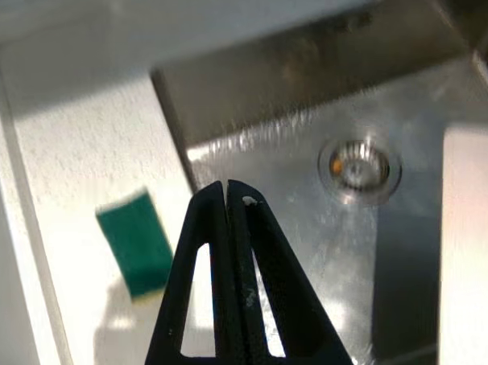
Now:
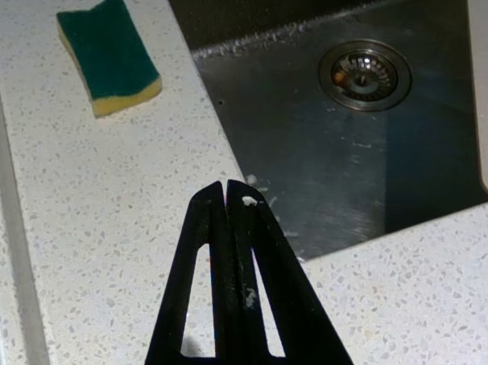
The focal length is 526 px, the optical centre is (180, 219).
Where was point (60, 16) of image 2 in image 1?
[98, 213]
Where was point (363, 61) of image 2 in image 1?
[359, 151]
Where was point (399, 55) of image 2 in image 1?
[391, 148]
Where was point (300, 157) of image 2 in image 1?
[298, 251]
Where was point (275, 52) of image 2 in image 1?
[278, 142]
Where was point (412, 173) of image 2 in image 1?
[395, 268]
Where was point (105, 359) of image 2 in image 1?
out of view
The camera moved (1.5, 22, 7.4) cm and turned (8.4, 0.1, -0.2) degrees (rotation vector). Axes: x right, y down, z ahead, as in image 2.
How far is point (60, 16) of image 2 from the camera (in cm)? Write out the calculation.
In image 1: (98, 213)
Lens distortion: small
With the camera's turn undone = (98, 213) rotated by (-8.4, -0.1, 0.2) degrees = (96, 290)
Shift in y = 290 - 16 = 274 px
Pixels from centre = 290 - 219 = 71 px
Depth = (focal length · move down - pixels from centre · move ahead) / shift = (526 · 22 - 71 · 7.4) / 274 = (11572 - 525.4) / 274 = 11046.6 / 274 = 40.3 cm
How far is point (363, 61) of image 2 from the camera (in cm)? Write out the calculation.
In image 1: (359, 151)
Lens distortion: small
With the camera's turn undone = (359, 151) rotated by (-8.4, -0.1, 0.2) degrees = (357, 229)
Shift in y = 229 - 61 = 168 px
Pixels from centre = 229 - 219 = 10 px
Depth = (focal length · move down - pixels from centre · move ahead) / shift = (526 · 22 - 10 · 7.4) / 168 = (11572 - 74) / 168 = 11498 / 168 = 68.4 cm
